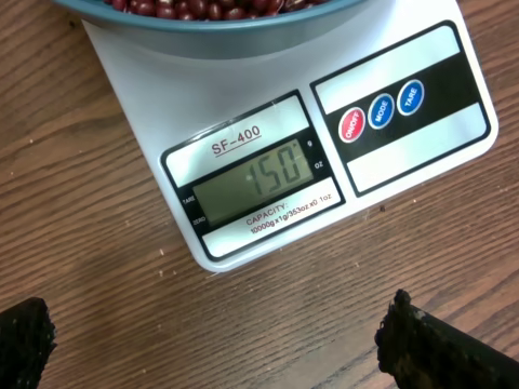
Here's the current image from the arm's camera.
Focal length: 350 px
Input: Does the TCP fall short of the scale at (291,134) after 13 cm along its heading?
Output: no
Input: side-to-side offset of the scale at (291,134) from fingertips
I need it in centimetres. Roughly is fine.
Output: right 3 cm
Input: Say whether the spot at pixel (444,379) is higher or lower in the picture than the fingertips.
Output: lower
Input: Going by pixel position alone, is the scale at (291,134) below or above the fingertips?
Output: above
